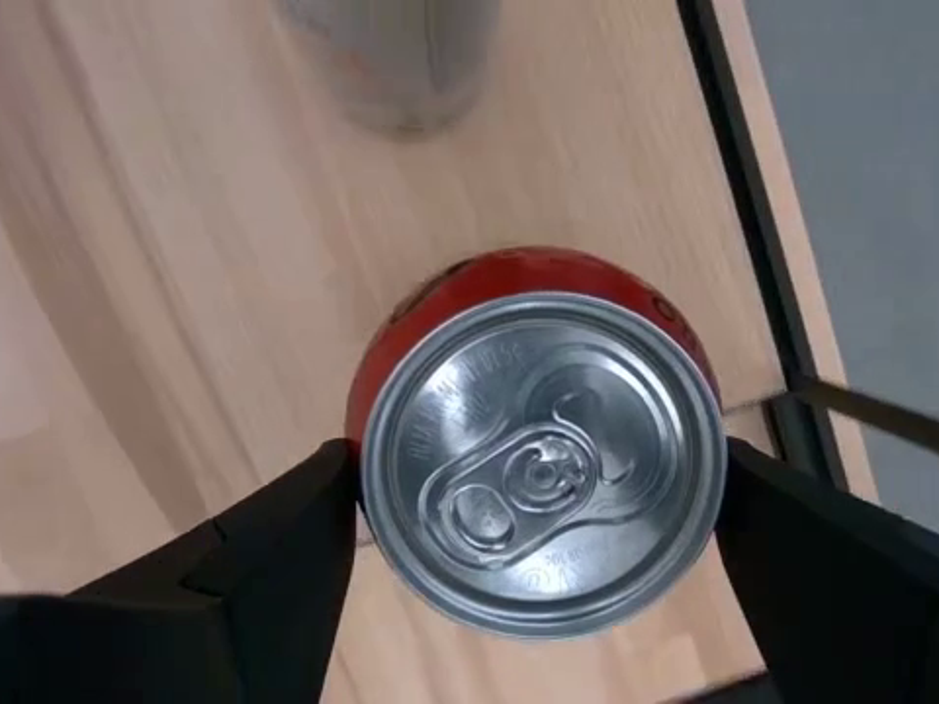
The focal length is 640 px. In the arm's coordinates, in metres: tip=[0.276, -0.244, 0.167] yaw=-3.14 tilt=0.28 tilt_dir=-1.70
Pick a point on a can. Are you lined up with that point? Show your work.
Can: at (536, 437)
Going straight down, the gripper lands at: (545, 464)
Error right in the image ≈ -0.003 m
Error up in the image ≈ 0.007 m
Image right, in the arm's axes = (cos(yaw), sin(yaw)) = (cos(-3.14), sin(-3.14)) = (-1.000, -0.002)
Image up, in the arm's axes = (-sin(yaw), cos(yaw)) = (0.002, -1.000)
Move = error right × image right + error up × image up = -0.003 × (-1.000, -0.002) + 0.007 × (0.002, -1.000) = (0.003, -0.007) m
Goal = tip + move = (0.276, -0.244) + (0.003, -0.007) = (0.279, -0.251) m
Length of the move = √(0.003² + (-0.007)²) = 0.008 m
Lined up (within 0.02 m)? 0.008 < 0.02, so yes
